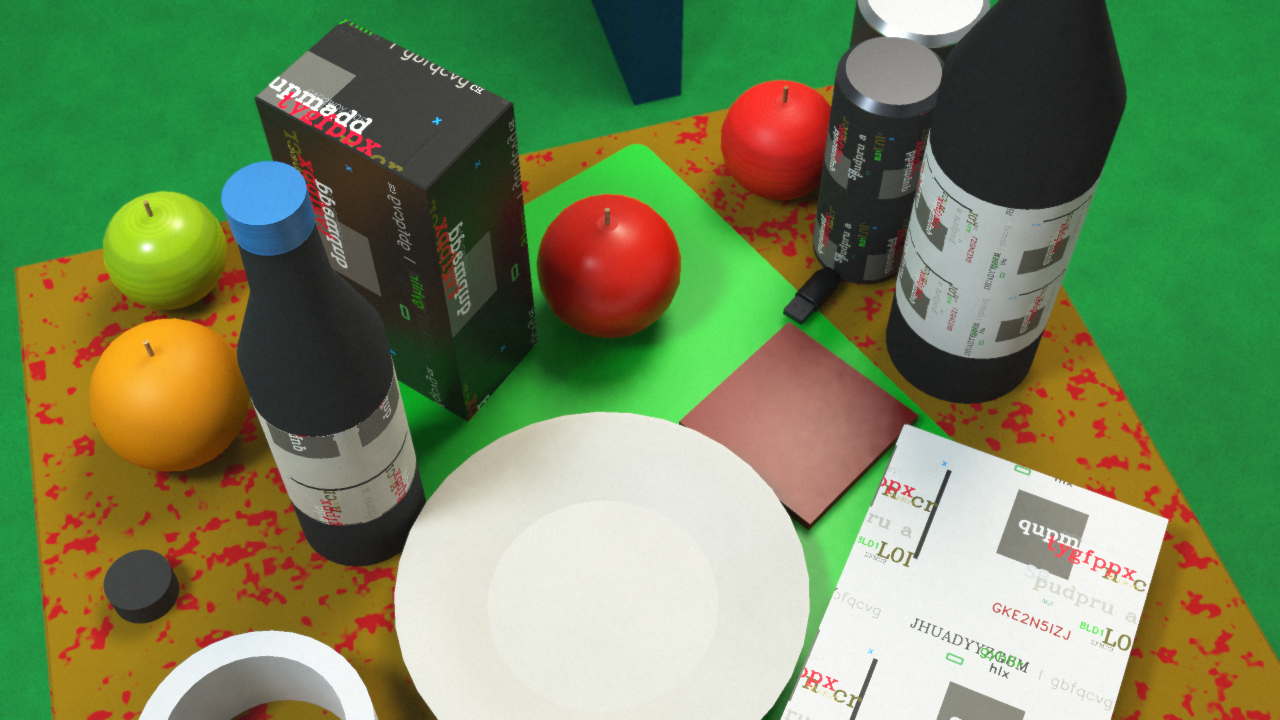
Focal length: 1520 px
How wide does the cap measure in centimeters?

3.0 centimetres wide.

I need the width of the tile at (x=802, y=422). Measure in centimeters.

Approximately 8.4 centimetres.

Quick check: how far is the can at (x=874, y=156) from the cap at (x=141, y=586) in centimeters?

Close to 39.4 centimetres.

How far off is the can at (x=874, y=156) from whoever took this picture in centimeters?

Estimated at 72.5 centimetres.

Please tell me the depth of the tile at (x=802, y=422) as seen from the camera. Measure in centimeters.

The depth is 75.1 centimetres.

